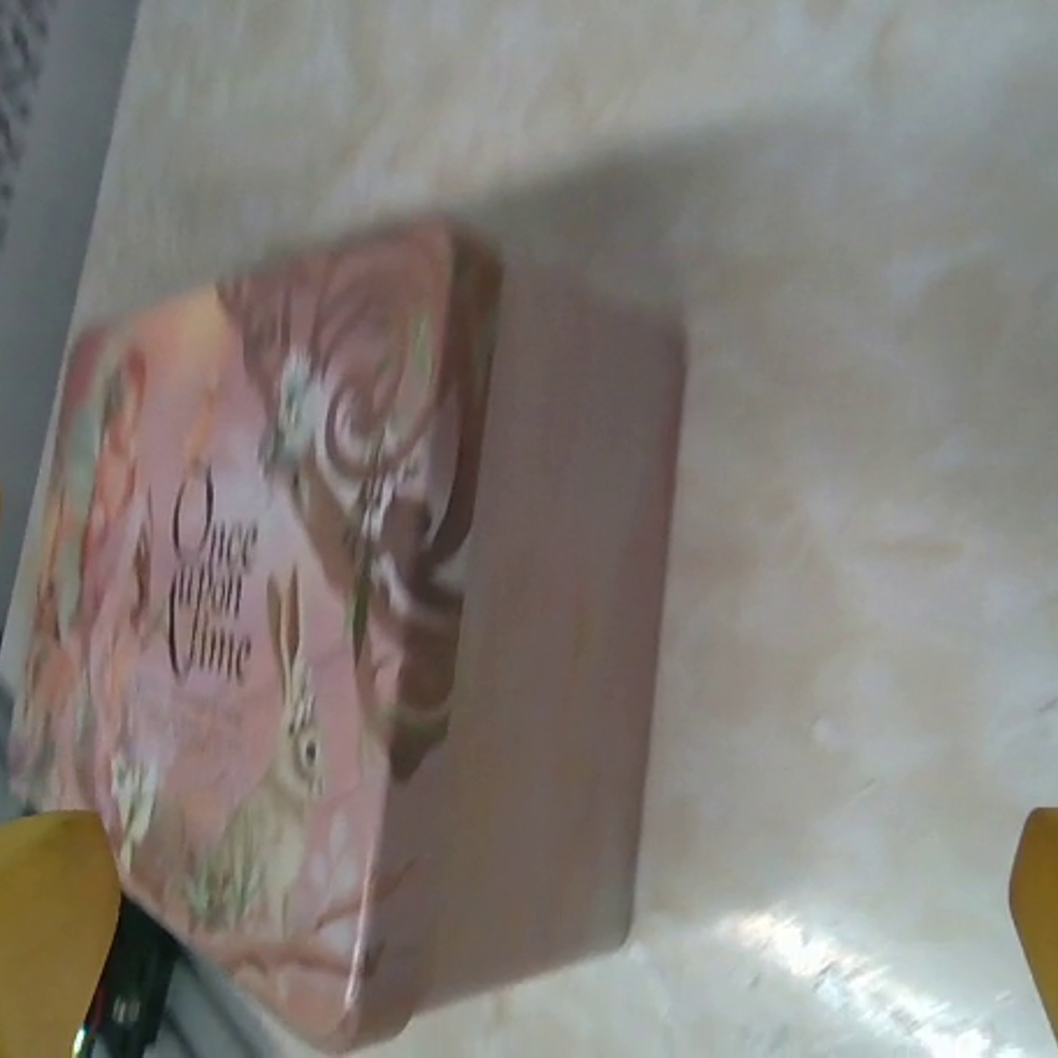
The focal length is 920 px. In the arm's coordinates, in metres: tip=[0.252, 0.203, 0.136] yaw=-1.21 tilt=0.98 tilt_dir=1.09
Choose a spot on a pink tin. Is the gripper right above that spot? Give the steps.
Pink tin: pixel (360, 499)
Spot straight below the gripper: (1008, 785)
Error right in the image ≈ -0.099 m
Error up in the image ≈ 0.060 m
Image right, in the arm's axes = (cos(yaw), sin(yaw)) = (cos(-1.21), sin(-1.21)) = (0.353, -0.936)
Image up, in the arm's axes = (-sin(yaw), cos(yaw)) = (0.936, 0.353)
Move = error right × image right + error up × image up = -0.099 × (0.353, -0.936) + 0.060 × (0.936, 0.353) = (0.021, 0.114) m
Target = tip + move = (0.252, 0.203) + (0.021, 0.114) = (0.273, 0.317) m
Length of the move = √(0.021² + 0.114²) = 0.116 m
Lined up (within 0.02 m)? 0.116 ≥ 0.02, so no
